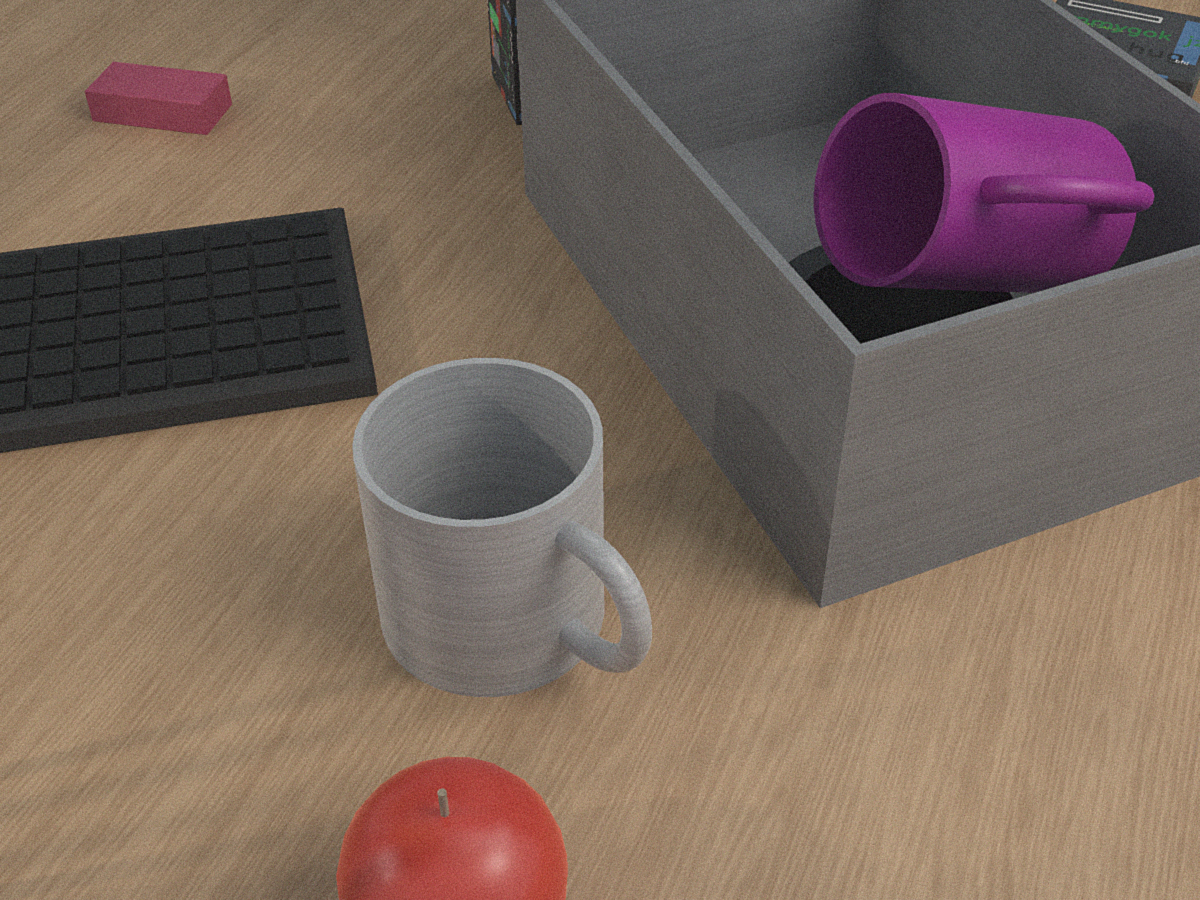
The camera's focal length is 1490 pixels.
1. Out of the mug seen at [982, 196] and the block seen at [159, 98], which is closer in?
The mug.
2. Out of the spot at [808, 795] and the spot at [559, 872], which is closer in?
The spot at [559, 872].
3. Out of the spot at [769, 86] and the spot at [1150, 156], which is closer in?
The spot at [1150, 156].
4. Out of the spot at [92, 389] and the spot at [411, 568], which is closer in?
The spot at [411, 568].
5. Depth to the spot at [1004, 663], please.
53.1 cm.
6. In the actual world, the block seen at [159, 98] is how far from the spot at [808, 795]?
51.7 cm.
7. Tell me the distance between the mug seen at [982, 196] and the spot at [92, 389].
36.2 cm.
